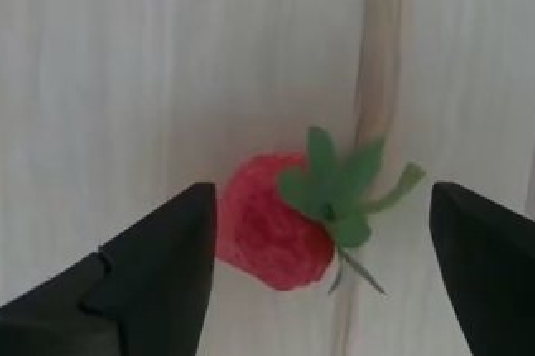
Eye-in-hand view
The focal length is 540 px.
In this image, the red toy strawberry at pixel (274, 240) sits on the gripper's left.
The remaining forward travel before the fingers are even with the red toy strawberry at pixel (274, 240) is 1.3 centimetres.
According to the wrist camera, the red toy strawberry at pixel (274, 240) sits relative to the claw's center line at 1.5 centimetres down.
